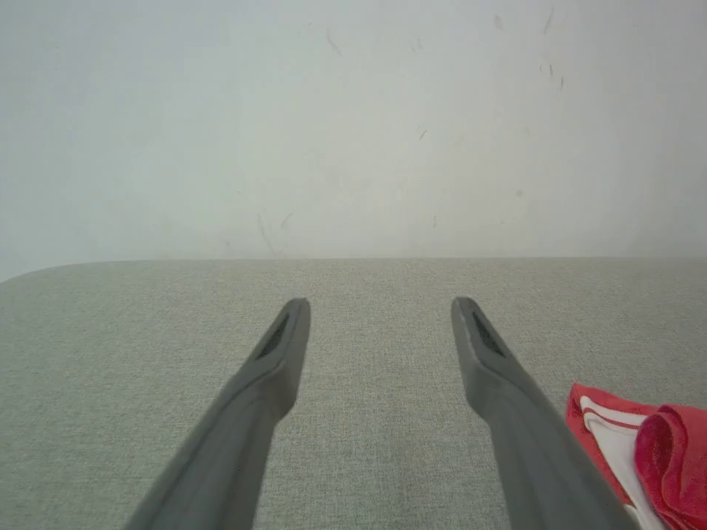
Locate the garment with one point.
(x=699, y=450)

Find the real distance, not the image one, between pixel (x=588, y=198) and pixel (x=168, y=364). Measure in cm. Digits only.
57.4

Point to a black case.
Not in view.

